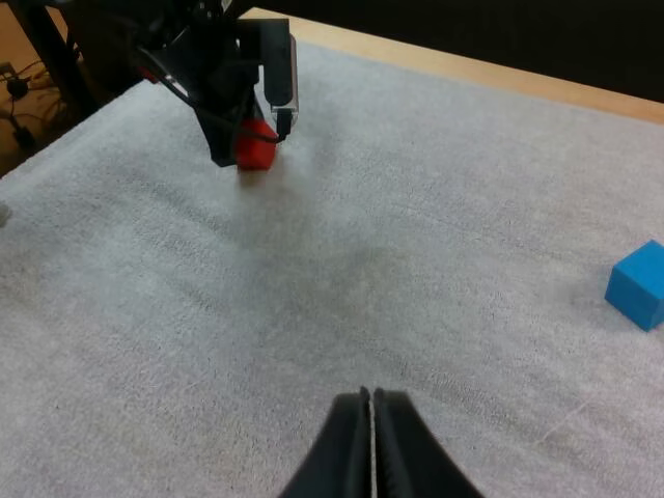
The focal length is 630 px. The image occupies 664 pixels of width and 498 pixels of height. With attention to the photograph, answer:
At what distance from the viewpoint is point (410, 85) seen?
71.1cm

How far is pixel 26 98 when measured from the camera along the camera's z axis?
2.302 m

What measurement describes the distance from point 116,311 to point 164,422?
0.425 ft

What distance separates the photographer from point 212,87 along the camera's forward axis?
551mm

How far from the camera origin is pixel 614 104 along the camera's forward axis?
63.4 centimetres

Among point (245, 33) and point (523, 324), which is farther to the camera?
point (245, 33)

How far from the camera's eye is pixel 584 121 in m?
0.620

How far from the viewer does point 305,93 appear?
2.409 ft

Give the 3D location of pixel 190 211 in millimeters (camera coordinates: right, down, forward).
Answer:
(-148, -48, 628)

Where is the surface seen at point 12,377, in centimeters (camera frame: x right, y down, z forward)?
(-26.9, 9.7, 52.5)

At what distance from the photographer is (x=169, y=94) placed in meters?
0.780

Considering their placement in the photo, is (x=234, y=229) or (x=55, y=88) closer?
(x=234, y=229)

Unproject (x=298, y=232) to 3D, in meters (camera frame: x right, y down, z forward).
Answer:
(-0.038, -0.024, 0.582)

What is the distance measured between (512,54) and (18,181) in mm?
637

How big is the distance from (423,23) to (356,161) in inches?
14.59

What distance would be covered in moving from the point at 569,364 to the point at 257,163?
14.15 inches

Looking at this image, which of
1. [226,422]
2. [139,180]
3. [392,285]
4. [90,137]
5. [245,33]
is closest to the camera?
[226,422]

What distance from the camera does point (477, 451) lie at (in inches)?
16.45

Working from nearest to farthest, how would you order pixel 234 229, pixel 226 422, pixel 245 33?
pixel 226 422
pixel 245 33
pixel 234 229

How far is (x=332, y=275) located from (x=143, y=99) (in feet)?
1.309

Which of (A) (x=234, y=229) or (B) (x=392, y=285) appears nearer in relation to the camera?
(B) (x=392, y=285)

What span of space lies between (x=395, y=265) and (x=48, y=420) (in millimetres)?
301

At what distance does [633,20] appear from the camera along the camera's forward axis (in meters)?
0.777
